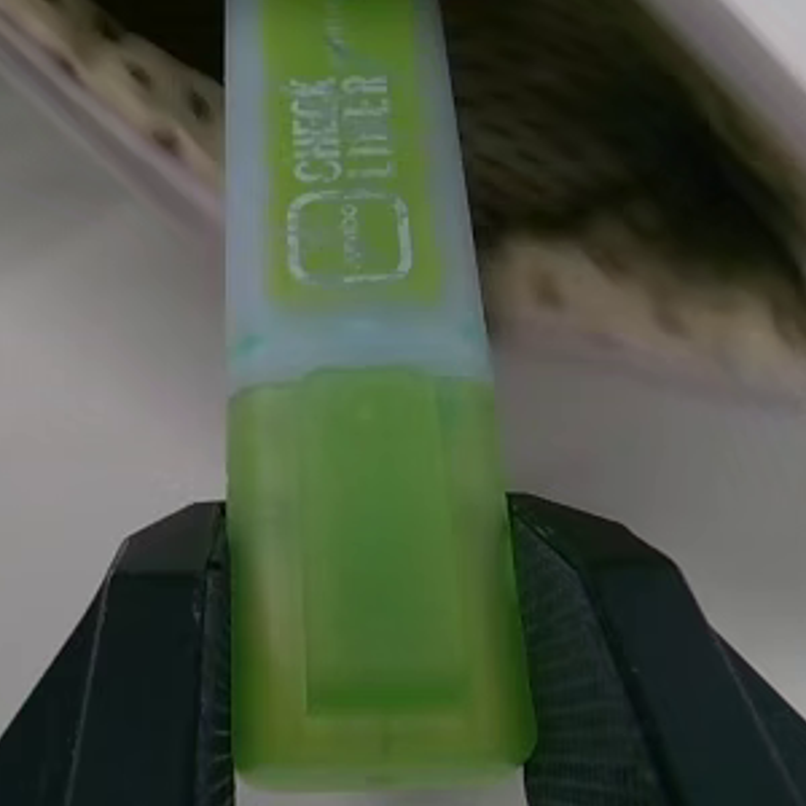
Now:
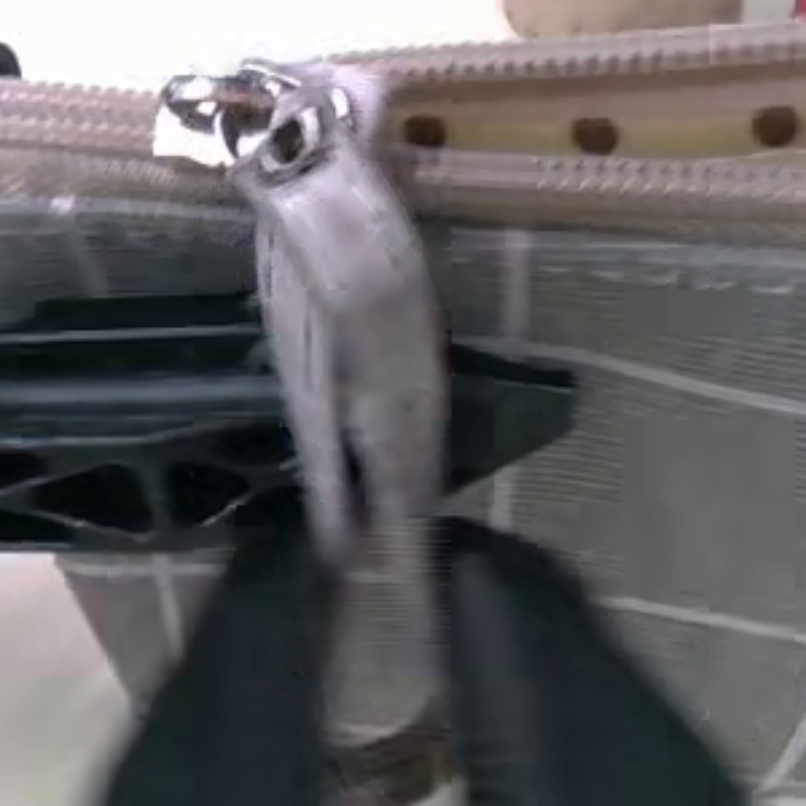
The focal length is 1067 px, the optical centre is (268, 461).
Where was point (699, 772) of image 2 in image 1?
on the gripper
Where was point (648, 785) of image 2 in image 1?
on the gripper
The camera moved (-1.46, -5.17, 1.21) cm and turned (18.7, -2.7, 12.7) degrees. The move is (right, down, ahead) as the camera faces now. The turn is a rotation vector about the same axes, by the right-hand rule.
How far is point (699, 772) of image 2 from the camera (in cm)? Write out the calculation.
Match in image 1: it moves with the camera, so can't triangulate
Depth by eye ≈ 6.6 cm
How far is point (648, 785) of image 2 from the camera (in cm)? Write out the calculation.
Match in image 1: it moves with the camera, so can't triangulate
Depth by eye ≈ 6.5 cm
